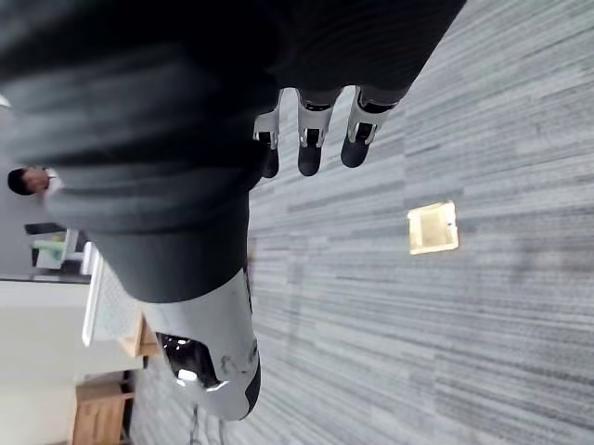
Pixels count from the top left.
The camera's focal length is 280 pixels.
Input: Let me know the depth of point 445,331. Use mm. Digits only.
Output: 611
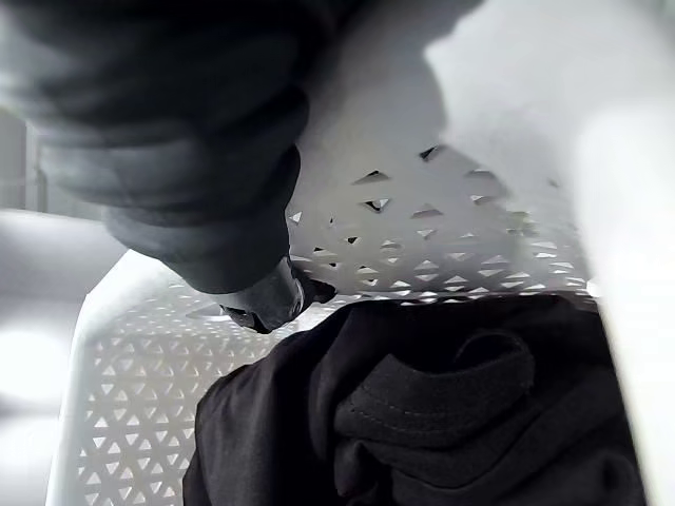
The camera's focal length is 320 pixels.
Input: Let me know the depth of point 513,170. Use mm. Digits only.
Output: 64
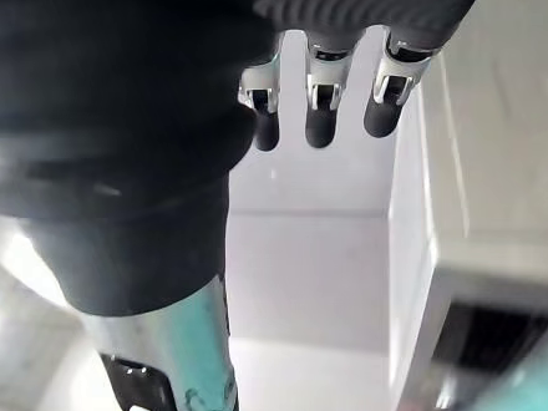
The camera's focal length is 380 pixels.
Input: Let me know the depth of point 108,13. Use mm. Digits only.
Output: 45
